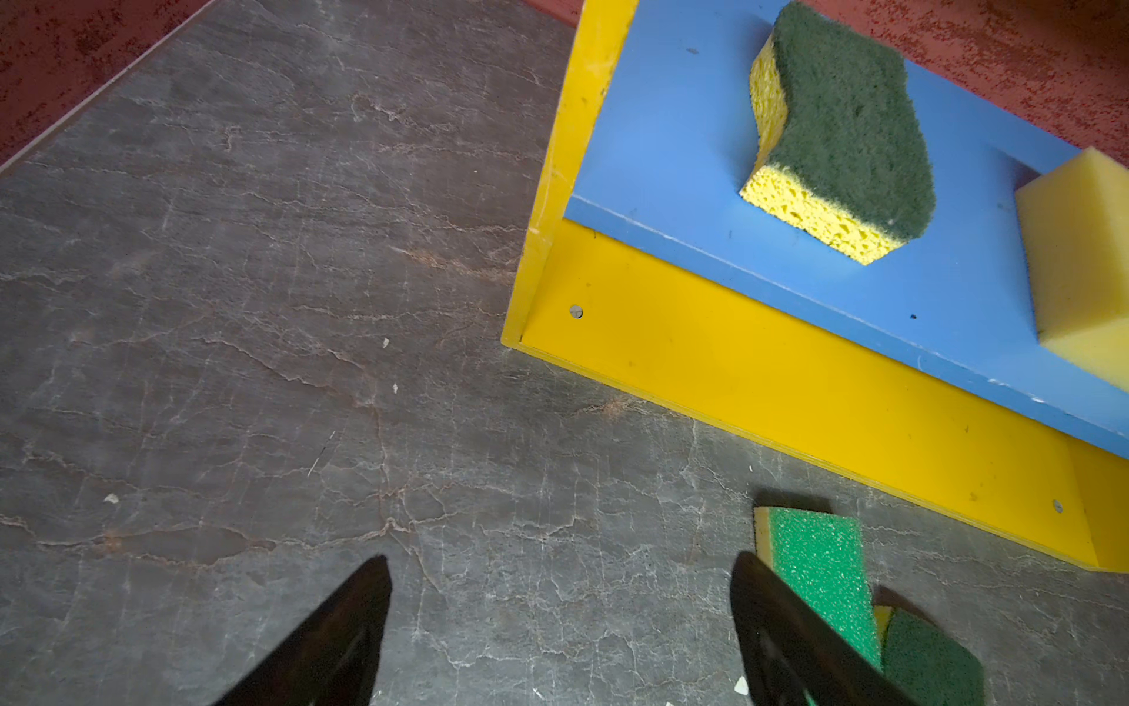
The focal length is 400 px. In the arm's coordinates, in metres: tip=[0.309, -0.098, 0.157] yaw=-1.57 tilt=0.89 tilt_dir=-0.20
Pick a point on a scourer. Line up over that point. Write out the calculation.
Scourer: at (841, 177)
Spot straight below the gripper: (493, 553)
Offset right in the picture ≈ 0.107 m
Offset up in the picture ≈ 0.124 m
Picture right, in the arm's axes = (cos(yaw), sin(yaw)) = (cos(-1.57), sin(-1.57)) = (0.001, -1.000)
Picture up, in the arm's axes = (-sin(yaw), cos(yaw)) = (1.000, 0.001)
Move = offset right × picture right + offset up × picture up = 0.107 × (0.001, -1.000) + 0.124 × (1.000, 0.001) = (0.124, -0.107) m
Target = tip + move = (0.309, -0.098) + (0.124, -0.107) = (0.433, -0.205) m
Distance to move = √(0.124² + (-0.107)²) = 0.164 m
Already lined up (within 0.02 m)? 0.164 ≥ 0.02, so no
